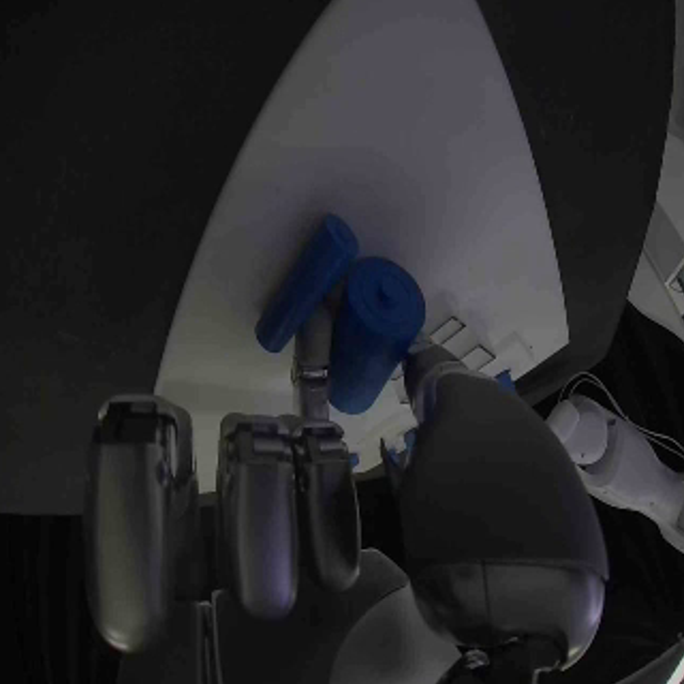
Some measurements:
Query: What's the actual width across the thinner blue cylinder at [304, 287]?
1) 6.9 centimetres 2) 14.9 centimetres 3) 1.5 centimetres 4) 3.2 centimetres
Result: 3
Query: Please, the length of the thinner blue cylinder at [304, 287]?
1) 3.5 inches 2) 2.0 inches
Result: 2
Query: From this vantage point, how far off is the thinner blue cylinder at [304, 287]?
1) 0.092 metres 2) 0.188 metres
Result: 1
